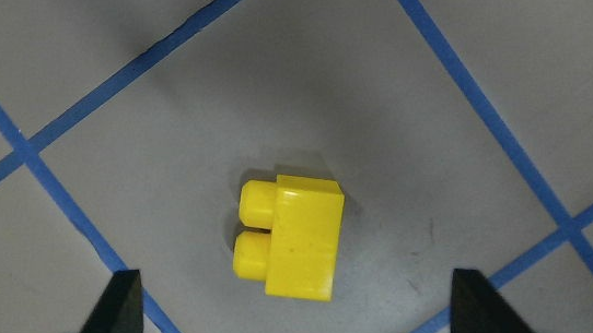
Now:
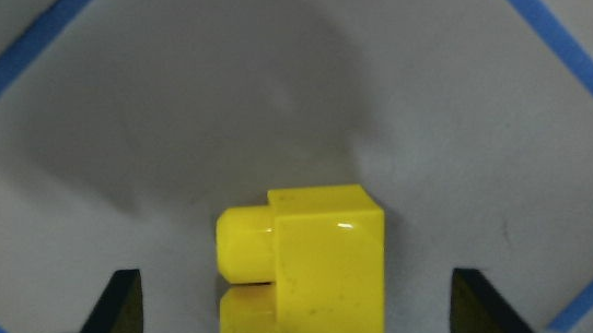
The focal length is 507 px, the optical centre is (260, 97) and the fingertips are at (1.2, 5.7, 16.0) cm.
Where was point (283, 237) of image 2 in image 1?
[280, 200]
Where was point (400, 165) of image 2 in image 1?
[365, 173]
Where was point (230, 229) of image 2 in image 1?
[250, 192]
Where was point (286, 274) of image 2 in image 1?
[279, 223]
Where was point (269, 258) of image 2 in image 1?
[271, 213]
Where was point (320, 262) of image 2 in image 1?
[300, 220]
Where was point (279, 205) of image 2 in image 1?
[281, 182]
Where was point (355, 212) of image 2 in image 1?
[326, 193]
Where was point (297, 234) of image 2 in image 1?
[289, 200]
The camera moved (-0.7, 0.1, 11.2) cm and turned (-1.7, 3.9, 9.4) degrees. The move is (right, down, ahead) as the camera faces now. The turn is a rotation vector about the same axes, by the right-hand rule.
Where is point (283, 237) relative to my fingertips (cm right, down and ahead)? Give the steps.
Same point in image 1: (280, 200)
Lens distortion: small
With the camera's turn undone = (280, 200) rotated by (1.7, -3.9, -9.4) degrees = (261, 183)
Shift in y = 183 - 237 = -54 px
Pixels from centre = 183 - 97 = 86 px
Depth = (focal length · move down - pixels from centre · move ahead) / shift = (507 · 0.1 - 86 · 11.2) / (-54) = (50.7 - 963.2) / (-54) = -912.5 / (-54) = 16.9 cm
Right of the camera = (x - centre x) · depth / focal length = (283 - 260) · 16.9 / 507 = 0.8 cm
Down from the camera = (y - centre y) · depth / focal length = (237 - 97) · 16.9 / 507 = 4.7 cm
Offset = (right, down, depth) - fingertips = (0.8, 4.7, 16.9) - (1.2, 5.7, 16.0) = (-0.4, -1.0, 0.9) cm
Would closing now pinch that exact spot? maybe
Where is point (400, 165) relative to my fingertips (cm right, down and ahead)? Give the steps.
Same point in image 1: (365, 173)
Lens distortion: small
With the camera's turn undone = (365, 173) rotated by (1.7, -3.9, -9.4) degrees = (339, 142)
Shift in x = 339 - 400 = -61 px
Pixels from centre = 339 - 260 = 79 px
Depth = (focal length · move right - pixels from centre · move ahead) / shift = (507 · (-0.7) - 79 · 11.2) / (-61) = (-354.9 - 884.8) / (-61) = -1239.7 / (-61) = 20.3 cm
Right of the camera = (x - centre x) · depth / focal length = (400 - 260) · 20.3 / 507 = 5.6 cm
Down from the camera = (y - centre y) · depth / focal length = (165 - 97) · 20.3 / 507 = 2.7 cm
Offset = (right, down, depth) - fingertips = (5.6, 2.7, 20.3) - (1.2, 5.7, 16.0) = (4.4, -3.0, 4.3) cm
Would closing now pinch that exact spot? no
